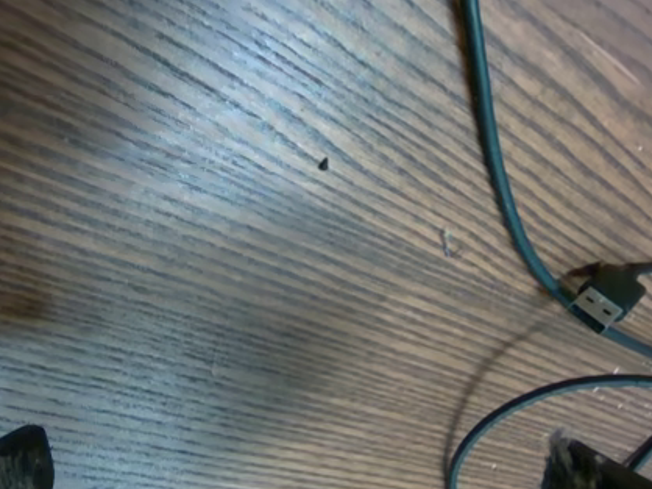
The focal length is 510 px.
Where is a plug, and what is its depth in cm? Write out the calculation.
Position in the image: (609, 294)
Edge pixels: (585, 322), (630, 269)
Apparent span = sqrt((630 - 585)**2 + (322 - 269)**2) = 70 px
Physical span ~ 2.3 cm
Depth = focal length * physical span / apparent span = 510 * 2.3 / 70 = 16.8 cm
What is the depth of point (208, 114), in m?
0.113
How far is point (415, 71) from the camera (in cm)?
12.6
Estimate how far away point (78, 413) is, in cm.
12.6
